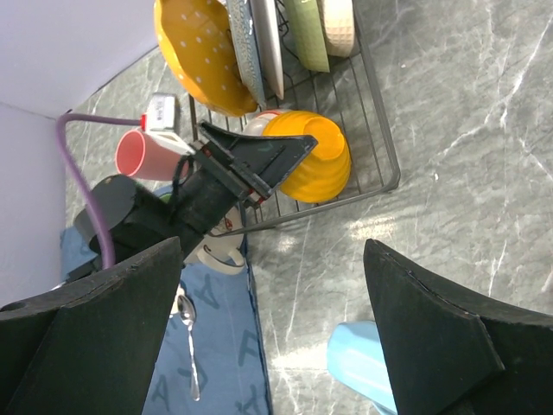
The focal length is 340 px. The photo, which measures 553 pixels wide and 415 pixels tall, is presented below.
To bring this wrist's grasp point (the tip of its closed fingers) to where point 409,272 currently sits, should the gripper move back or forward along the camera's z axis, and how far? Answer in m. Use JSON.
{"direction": "back", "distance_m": 0.047}

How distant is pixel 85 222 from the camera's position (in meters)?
0.287

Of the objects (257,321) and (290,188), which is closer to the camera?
(290,188)

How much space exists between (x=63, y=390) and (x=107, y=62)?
2.835 ft

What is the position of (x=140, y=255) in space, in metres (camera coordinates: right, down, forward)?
(-0.051, 0.018, 0.121)

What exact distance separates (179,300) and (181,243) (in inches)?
11.03

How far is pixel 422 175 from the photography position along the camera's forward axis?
0.410 m

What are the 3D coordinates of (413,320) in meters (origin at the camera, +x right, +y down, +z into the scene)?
(0.035, 0.031, 0.092)

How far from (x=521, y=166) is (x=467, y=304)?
358mm

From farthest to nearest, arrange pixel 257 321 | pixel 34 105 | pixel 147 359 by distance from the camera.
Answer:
1. pixel 34 105
2. pixel 257 321
3. pixel 147 359

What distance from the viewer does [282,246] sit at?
1.647 feet

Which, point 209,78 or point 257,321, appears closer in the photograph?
point 209,78

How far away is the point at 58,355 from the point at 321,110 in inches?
18.47

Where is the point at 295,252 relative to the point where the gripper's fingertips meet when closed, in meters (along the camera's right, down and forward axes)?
(0.024, 0.048, 0.340)

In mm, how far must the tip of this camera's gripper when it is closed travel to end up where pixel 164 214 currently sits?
199

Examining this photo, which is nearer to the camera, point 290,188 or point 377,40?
point 290,188

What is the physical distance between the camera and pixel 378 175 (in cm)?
43.9

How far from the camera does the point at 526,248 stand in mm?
348

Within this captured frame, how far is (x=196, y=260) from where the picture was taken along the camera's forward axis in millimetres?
477

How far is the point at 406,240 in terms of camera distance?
411 millimetres

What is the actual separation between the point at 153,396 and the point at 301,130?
543 mm

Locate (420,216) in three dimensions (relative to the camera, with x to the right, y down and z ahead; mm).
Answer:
(164, 13, 406)

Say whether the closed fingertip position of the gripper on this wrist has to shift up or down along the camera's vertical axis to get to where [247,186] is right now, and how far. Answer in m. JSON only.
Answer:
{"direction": "up", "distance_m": 0.037}

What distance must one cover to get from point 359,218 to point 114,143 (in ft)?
1.972

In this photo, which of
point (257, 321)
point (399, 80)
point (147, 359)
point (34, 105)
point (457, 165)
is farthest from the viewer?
point (34, 105)

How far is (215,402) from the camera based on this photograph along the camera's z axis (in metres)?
0.529

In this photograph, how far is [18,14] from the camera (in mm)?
609
